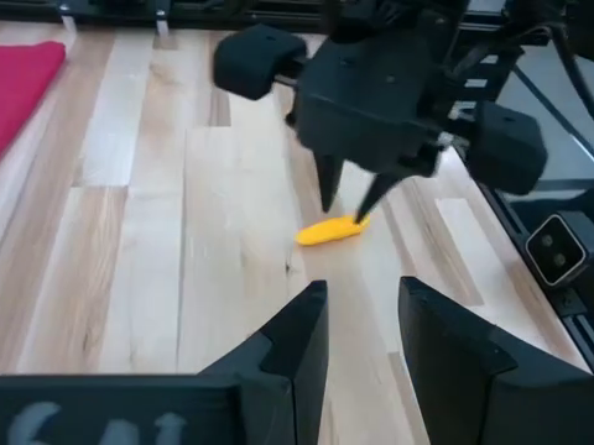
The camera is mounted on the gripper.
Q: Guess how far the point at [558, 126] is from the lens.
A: 2145 mm
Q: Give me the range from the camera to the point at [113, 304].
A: 273 mm
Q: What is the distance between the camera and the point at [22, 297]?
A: 271 mm
